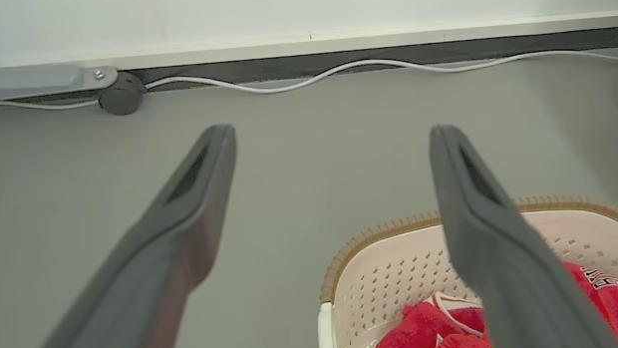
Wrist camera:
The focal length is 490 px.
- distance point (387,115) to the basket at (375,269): 28.0 cm.
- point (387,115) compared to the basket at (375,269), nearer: The basket at (375,269).
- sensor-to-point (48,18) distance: 54.6 cm.
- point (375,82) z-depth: 66.1 cm.
